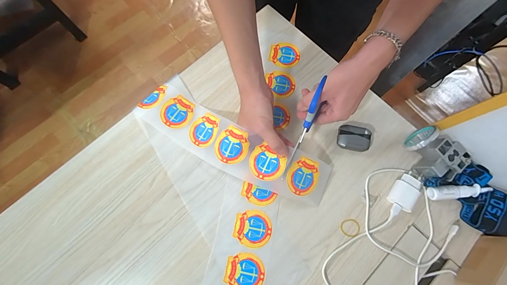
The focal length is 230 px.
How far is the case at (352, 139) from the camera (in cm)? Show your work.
Endpoints: (337, 134), (371, 141)
Actual size ≈ 6.5 cm
Apparent size = √((371 - 337)² + (141 - 134)²) = 35 px
Distance from the camera = focal length · actual size / apparent size = 230 · 6.5 / 35 = 42.7 cm
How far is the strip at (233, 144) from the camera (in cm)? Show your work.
Endpoints: (143, 98), (323, 194)
Actual size ≈ 38.1 cm
Apparent size = √((323 - 143)² + (194 - 98)²) = 204 px
Distance from the camera = focal length · actual size / apparent size = 230 · 38.1 / 204 = 43.0 cm
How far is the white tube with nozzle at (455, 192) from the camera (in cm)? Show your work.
Endpoints: (427, 194), (493, 189)
Actual size ≈ 11.8 cm
Apparent size = √((493 - 427)² + (194 - 189)²) = 66 px
Distance from the camera = focal length · actual size / apparent size = 230 · 11.8 / 66 = 41.1 cm
